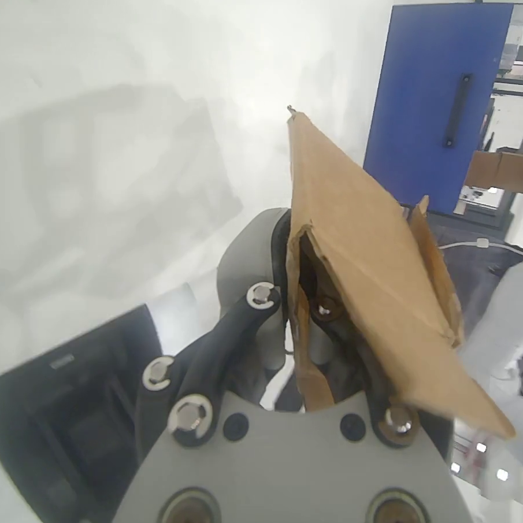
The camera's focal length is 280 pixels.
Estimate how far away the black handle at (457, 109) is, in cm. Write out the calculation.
True span ~ 14.1 cm
Edges: (447, 147), (467, 73)
Span in the image = sqrt((467 - 447)**2 + (147 - 73)**2) = 77 px
Distance = focal length * true span / span in the image = 280 * 14.1 / 77 = 51.3 cm
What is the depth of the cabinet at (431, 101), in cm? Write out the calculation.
True span ~ 40.0 cm
Edges: (408, 203), (454, 3)
Span in the image = sqrt((454 - 408)**2 + (203 - 3)**2) = 205 px
Distance = focal length * true span / span in the image = 280 * 40.0 / 205 = 54.6 cm
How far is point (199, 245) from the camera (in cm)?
25.3
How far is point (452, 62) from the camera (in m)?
0.527
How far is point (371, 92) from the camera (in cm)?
49.4
